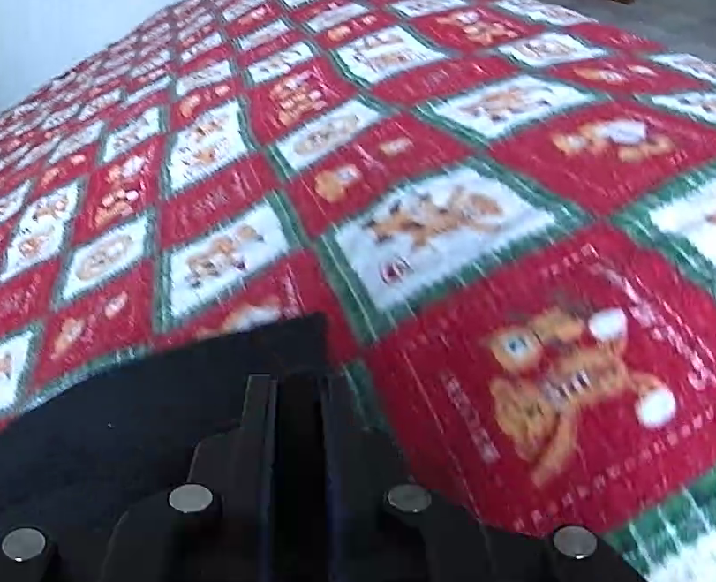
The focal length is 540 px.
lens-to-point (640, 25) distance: 170.8 centimetres
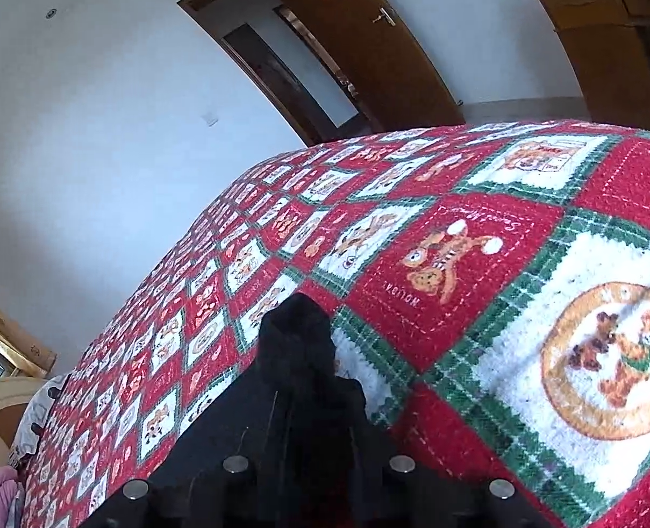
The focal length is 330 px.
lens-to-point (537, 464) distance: 6.0 centimetres
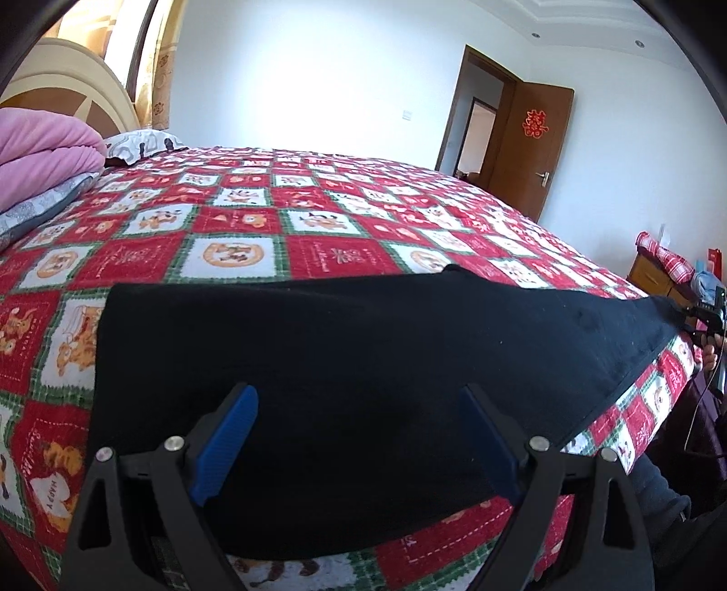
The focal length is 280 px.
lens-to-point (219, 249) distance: 21.6 centimetres
